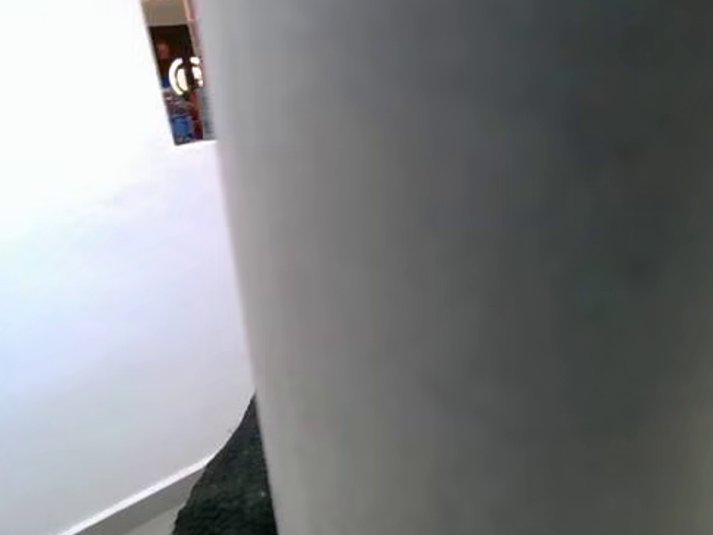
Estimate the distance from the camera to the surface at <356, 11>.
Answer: 46 mm.
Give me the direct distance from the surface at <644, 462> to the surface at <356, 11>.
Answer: 46 mm.
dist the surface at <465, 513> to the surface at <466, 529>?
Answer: 2 mm.
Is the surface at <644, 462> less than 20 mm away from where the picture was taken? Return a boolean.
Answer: False
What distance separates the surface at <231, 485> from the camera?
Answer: 70 mm.
